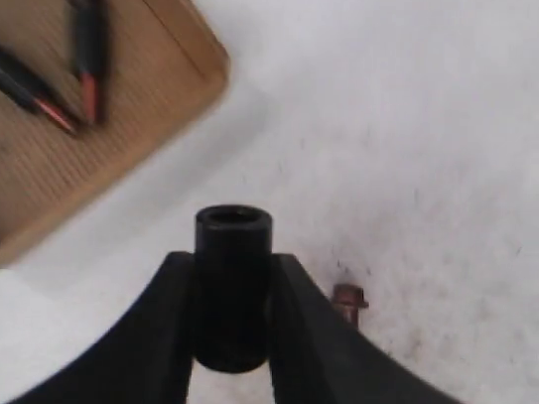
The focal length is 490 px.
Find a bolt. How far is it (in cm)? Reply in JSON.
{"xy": [347, 302], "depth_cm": 21.1}
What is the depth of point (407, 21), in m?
0.22
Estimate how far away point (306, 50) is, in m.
0.22
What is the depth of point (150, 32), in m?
0.22
